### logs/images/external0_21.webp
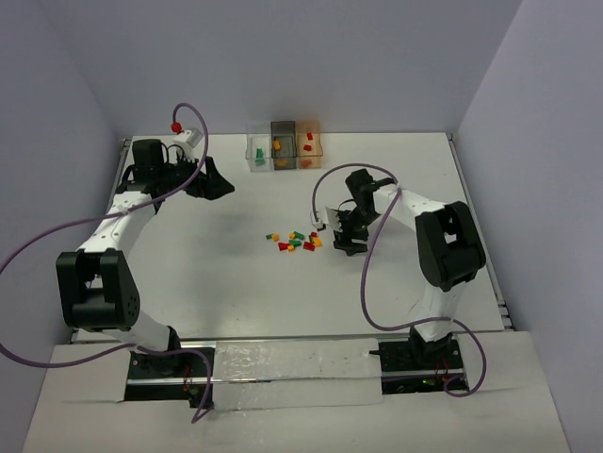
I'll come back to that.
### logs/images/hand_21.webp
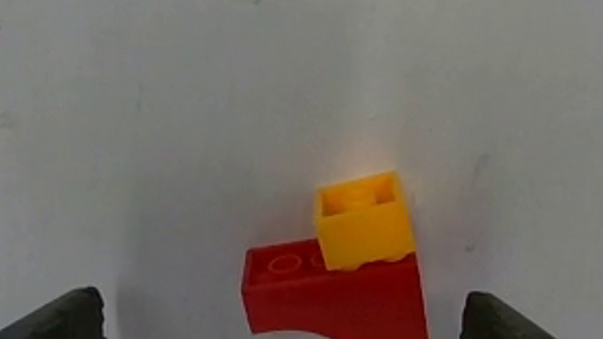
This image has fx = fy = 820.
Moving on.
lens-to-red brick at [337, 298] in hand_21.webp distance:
0.145 m
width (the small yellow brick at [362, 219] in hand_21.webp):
0.016 m
